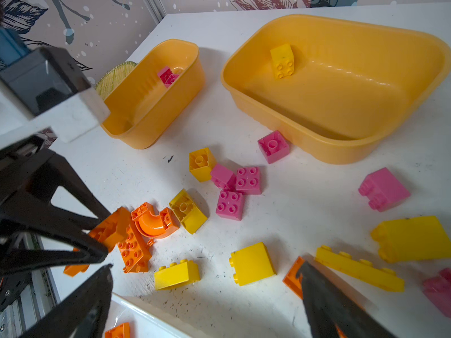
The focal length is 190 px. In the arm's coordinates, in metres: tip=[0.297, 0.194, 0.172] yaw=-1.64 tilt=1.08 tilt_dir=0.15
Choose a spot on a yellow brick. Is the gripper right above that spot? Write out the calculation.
Yellow brick: pixel (250, 262)
Spot straight below the gripper: (253, 284)
Offset right in the picture ≈ 0.000 m
Offset up in the picture ≈ 0.019 m
Picture right, in the arm's axes = (cos(yaw), sin(yaw)) = (cos(-1.64), sin(-1.64)) = (-0.069, -0.998)
Picture up, in the arm's axes = (-sin(yaw), cos(yaw)) = (0.998, -0.069)
Move = offset right × picture right + offset up × picture up = 0.000 × (-0.069, -0.998) + 0.019 × (0.998, -0.069) = (0.019, -0.001) m
New position = tip + move = (0.297, 0.194) + (0.019, -0.001) = (0.316, 0.193) m
Length of the move = √(0.019² + (-0.001)²) = 0.019 m
Lined up (within 0.02 m)? 0.019 < 0.02, so yes
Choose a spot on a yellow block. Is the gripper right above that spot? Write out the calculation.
Yellow block: pixel (409, 238)
Spot straight below the gripper: (253, 284)
Offset right in the picture ≈ 0.140 m
Offset up in the picture ≈ 0.028 m
Picture right, in the arm's axes = (cos(yaw), sin(yaw)) = (cos(-1.64), sin(-1.64)) = (-0.069, -0.998)
Picture up, in the arm's axes = (-sin(yaw), cos(yaw)) = (0.998, -0.069)
Move = offset right × picture right + offset up × picture up = 0.140 × (-0.069, -0.998) + 0.028 × (0.998, -0.069) = (0.018, -0.142) m
New position = tip + move = (0.297, 0.194) + (0.018, -0.142) = (0.315, 0.052) m
Length of the move = √(0.018² + (-0.142)²) = 0.143 m
Lined up (within 0.02 m)? 0.143 ≥ 0.02, so no
